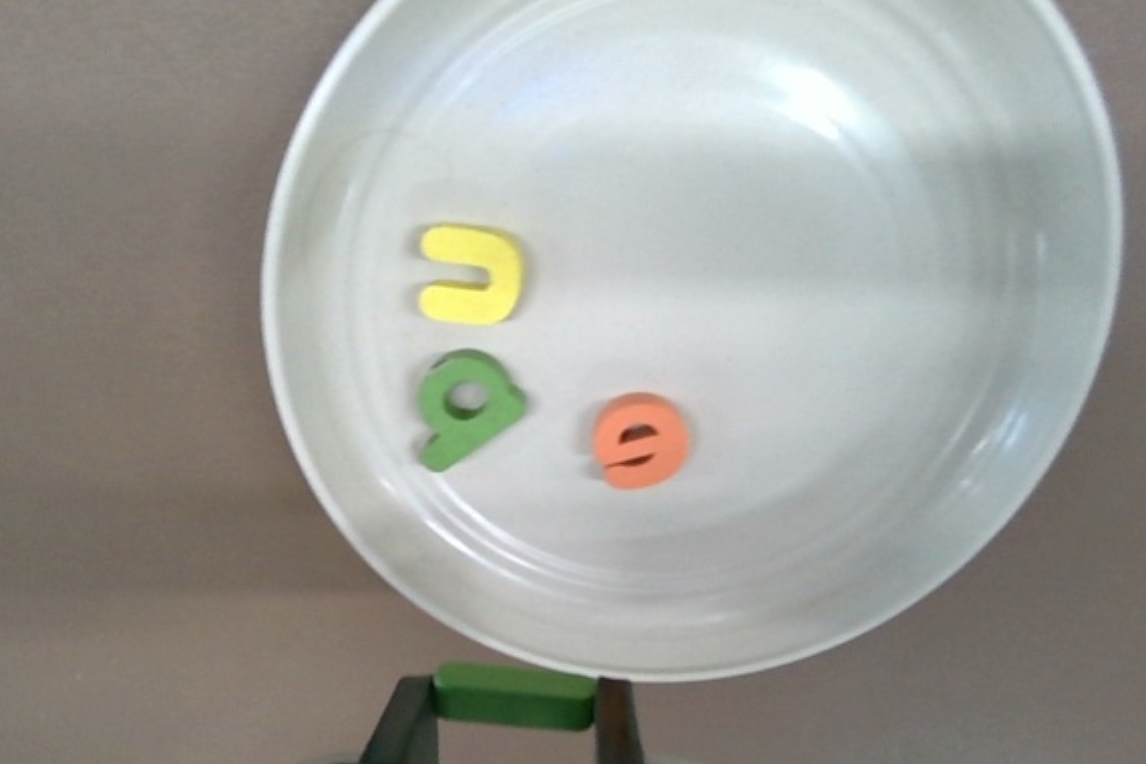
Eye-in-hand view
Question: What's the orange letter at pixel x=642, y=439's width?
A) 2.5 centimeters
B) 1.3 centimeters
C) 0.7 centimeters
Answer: A

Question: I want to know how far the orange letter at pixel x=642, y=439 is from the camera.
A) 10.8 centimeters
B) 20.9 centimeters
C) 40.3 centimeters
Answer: B

